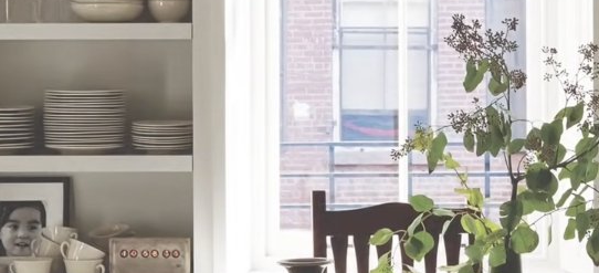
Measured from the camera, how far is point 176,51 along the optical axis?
3.71m

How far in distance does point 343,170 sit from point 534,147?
2.17 m

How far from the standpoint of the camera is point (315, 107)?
389 centimetres

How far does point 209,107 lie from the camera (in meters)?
3.38

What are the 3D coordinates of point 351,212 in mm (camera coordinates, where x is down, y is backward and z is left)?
(177, -2904, -122)

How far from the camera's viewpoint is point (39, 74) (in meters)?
3.74

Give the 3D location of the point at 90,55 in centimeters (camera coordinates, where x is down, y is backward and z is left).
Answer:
(-24, -373, 61)

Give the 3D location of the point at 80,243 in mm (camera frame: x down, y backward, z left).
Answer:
(295, -3479, 601)

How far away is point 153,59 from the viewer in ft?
12.2

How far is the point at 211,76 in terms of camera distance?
3.38m

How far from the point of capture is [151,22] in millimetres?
3538

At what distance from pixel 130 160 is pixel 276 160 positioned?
2.02 feet

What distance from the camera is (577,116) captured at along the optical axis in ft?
5.66

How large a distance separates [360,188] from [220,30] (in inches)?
30.3

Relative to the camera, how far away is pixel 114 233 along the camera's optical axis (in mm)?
3606

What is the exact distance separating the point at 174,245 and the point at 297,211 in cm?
56

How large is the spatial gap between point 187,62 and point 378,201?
72 cm

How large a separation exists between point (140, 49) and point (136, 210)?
0.47 meters
